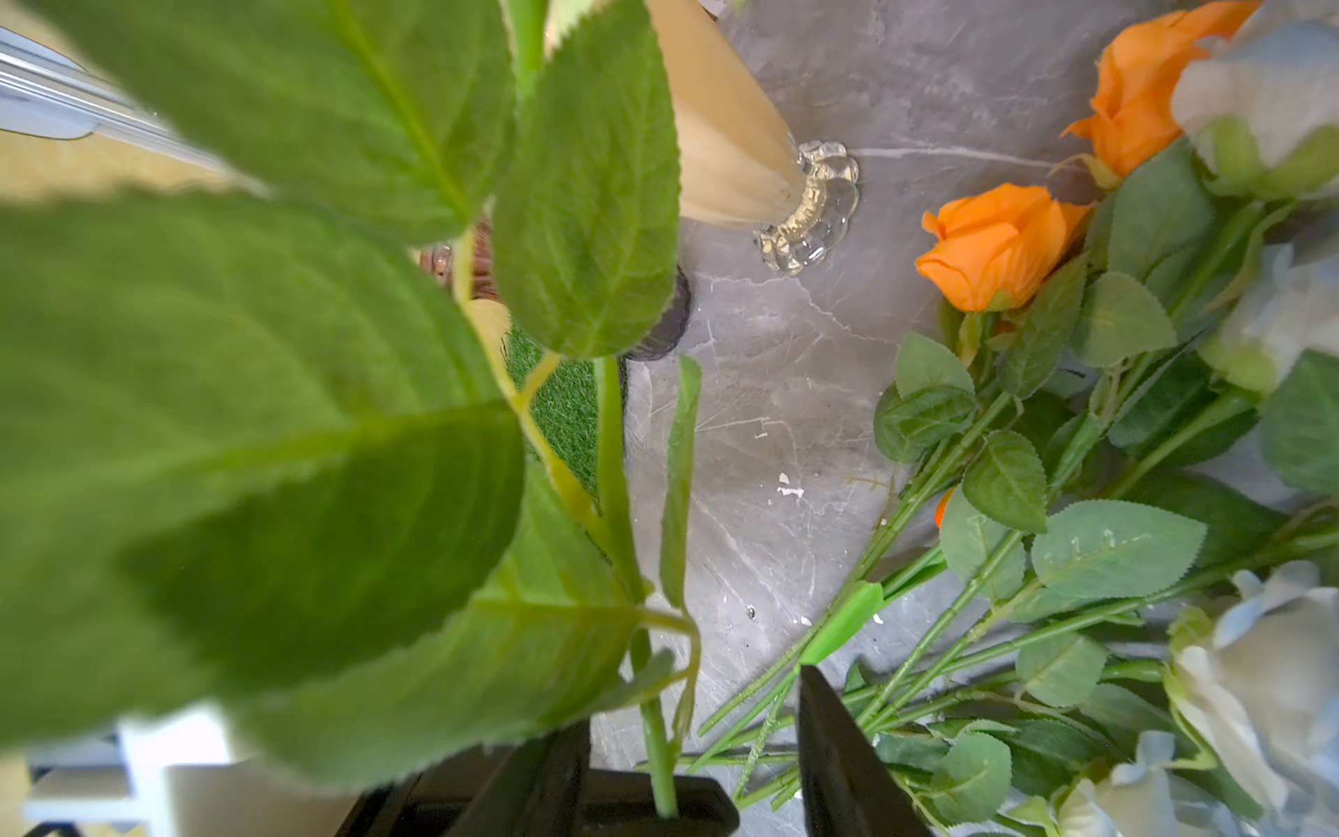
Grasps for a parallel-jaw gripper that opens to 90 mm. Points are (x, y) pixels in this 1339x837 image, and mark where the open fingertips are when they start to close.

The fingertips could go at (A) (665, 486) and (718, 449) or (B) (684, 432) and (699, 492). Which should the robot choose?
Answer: A

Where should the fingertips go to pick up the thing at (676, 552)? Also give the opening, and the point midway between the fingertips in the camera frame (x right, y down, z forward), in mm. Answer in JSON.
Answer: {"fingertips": [[665, 474], [720, 481]], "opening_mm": 61, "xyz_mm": [6, 41, 359]}

